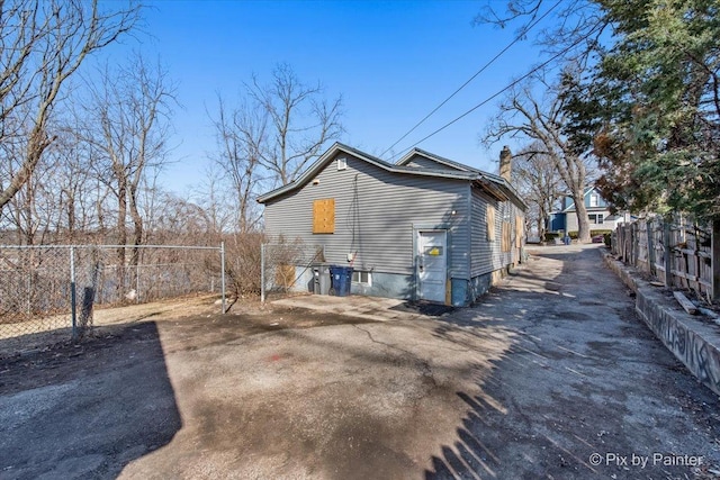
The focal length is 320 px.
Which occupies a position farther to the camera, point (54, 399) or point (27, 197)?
point (27, 197)

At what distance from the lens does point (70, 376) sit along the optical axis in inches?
168

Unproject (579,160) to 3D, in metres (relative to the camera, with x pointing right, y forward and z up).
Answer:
(18.28, 26.70, 6.64)

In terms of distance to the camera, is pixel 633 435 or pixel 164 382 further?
pixel 164 382

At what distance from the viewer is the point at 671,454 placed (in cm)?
261

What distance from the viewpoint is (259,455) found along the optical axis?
2.60 m

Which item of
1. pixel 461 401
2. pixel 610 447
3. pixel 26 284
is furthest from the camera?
pixel 26 284

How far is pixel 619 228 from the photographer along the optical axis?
1531 cm

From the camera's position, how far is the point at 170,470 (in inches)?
95.4

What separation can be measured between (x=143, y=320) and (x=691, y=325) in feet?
32.6

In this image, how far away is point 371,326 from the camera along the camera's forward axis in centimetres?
675

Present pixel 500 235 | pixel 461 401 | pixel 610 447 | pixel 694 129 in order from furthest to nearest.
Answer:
pixel 500 235 > pixel 694 129 > pixel 461 401 > pixel 610 447

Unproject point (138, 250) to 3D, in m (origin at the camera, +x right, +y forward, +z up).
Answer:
(-8.47, 12.31, -0.39)

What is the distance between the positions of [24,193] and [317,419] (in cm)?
1104

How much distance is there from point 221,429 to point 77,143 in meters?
12.9

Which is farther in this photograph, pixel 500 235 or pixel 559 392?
pixel 500 235

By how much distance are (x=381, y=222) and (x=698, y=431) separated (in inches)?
312

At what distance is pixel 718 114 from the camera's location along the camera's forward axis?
454cm

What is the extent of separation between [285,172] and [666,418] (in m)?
22.8

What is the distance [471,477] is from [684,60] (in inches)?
216

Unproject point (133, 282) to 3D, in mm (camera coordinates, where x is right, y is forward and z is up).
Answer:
(-7309, 10359, -1378)

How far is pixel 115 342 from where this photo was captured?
5.66 metres

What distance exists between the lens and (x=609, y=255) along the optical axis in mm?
16500
